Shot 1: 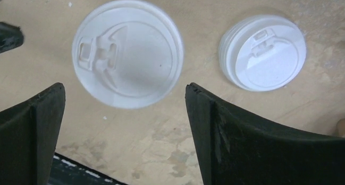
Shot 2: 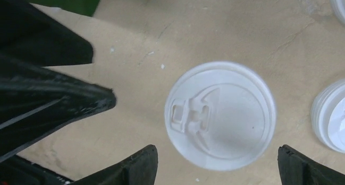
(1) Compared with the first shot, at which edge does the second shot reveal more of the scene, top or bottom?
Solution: top
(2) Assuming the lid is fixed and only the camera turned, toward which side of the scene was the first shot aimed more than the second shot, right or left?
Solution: right
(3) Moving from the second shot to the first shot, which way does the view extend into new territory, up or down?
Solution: down
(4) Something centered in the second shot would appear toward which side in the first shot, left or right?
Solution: left
